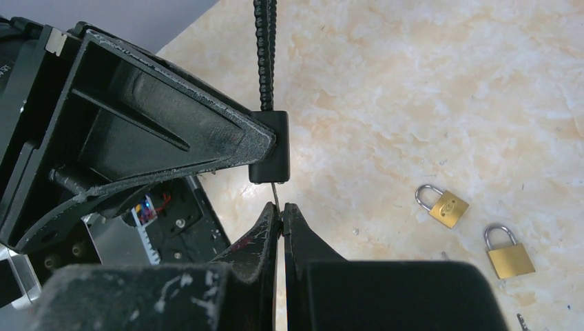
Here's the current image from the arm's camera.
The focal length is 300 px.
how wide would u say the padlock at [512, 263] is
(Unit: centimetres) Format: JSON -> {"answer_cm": 3.9}
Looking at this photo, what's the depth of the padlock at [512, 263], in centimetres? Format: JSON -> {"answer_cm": 32.8}
